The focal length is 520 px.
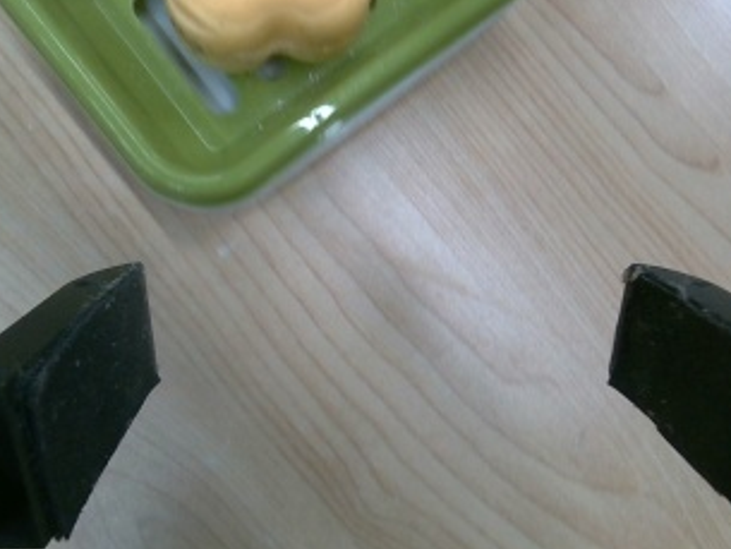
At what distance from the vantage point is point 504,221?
0.567 feet

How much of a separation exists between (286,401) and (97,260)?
0.072 metres

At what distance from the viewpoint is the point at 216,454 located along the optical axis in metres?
0.163

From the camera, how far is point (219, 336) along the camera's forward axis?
16.2 cm

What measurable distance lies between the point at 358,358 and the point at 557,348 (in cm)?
6.6

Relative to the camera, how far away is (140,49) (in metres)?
0.142

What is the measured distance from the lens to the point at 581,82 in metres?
0.177

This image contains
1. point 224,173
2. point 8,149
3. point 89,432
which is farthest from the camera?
point 8,149

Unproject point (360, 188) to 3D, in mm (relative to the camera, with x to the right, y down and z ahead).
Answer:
(-2, -28, 167)

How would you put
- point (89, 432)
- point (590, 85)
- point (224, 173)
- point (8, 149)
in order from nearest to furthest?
point (89, 432) → point (224, 173) → point (8, 149) → point (590, 85)

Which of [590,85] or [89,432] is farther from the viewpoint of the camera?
[590,85]

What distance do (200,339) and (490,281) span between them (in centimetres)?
9.4

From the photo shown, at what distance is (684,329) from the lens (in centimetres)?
7.7

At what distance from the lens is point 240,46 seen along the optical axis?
5.36 inches

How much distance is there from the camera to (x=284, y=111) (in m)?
0.148

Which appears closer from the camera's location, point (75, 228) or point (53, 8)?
point (53, 8)

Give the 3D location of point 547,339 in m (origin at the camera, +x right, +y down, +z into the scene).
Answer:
(0.060, 0.021, 0.174)

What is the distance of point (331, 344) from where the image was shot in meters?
0.166

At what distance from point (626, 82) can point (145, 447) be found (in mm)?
199

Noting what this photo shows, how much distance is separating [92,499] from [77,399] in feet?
0.381

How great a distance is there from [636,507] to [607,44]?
0.523 ft

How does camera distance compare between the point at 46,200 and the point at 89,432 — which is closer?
the point at 89,432

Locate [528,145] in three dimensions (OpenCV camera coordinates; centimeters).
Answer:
(5.4, -4.3, 17.4)
